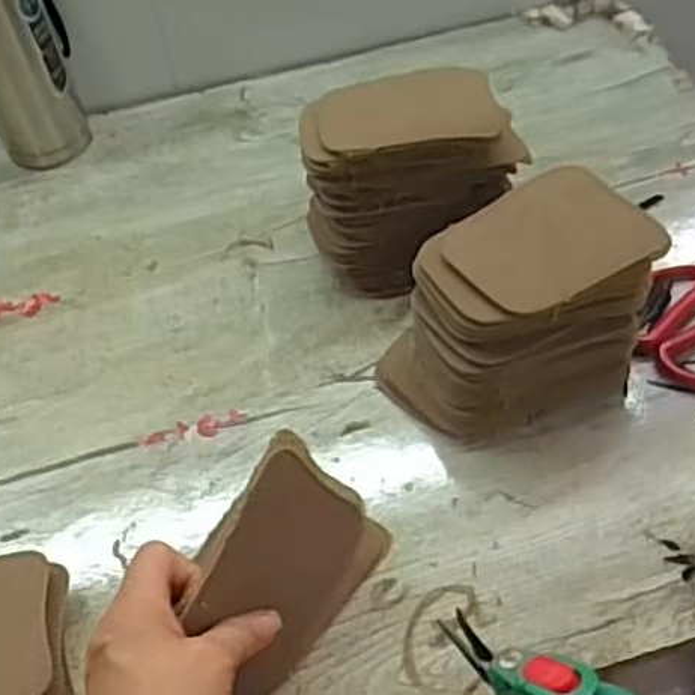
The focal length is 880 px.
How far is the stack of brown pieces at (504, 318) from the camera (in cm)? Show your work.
Opposite edges: (576, 166), (477, 440)
Real size ≈ 17.8 cm
Size in the image = sqrt((576 - 477)^2 + (440 - 166)^2) = 291 px
Depth = focal length * real size / size in the image = 880 * 17.8 / 291 = 53.8 cm
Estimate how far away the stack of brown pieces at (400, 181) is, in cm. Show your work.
Opposite edges: (301, 161), (531, 161)
Real size ≈ 16.4 cm
Size in the image = 531 - 301 = 230 px
Depth = focal length * real size / size in the image = 880 * 16.4 / 230 = 62.7 cm
